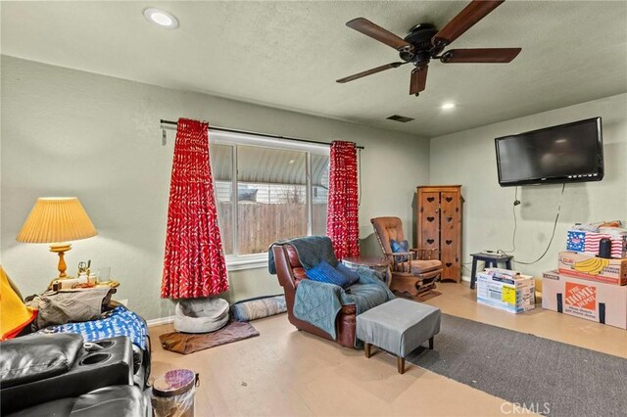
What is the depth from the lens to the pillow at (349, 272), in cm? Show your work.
Edge pixels: (339, 262), (353, 284)
Physical span parallel to the image plane ≈ 27.9 cm
Span in the image = √((353 − 339)² + (284 − 262)²) = 26 px
Focal length ≈ 280 px
Depth = focal length × physical span ÷ span in the image = 280 × 27.9 ÷ 26 = 300.5 cm
